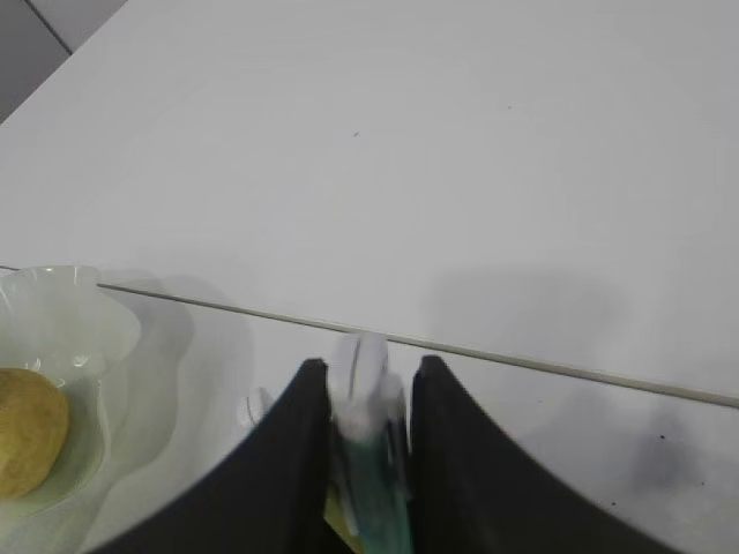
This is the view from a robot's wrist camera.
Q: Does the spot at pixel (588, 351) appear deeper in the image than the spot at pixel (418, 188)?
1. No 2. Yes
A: 1.
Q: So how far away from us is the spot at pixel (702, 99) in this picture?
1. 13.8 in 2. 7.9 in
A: 1.
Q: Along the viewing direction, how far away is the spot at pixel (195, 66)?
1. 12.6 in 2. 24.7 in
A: 2.
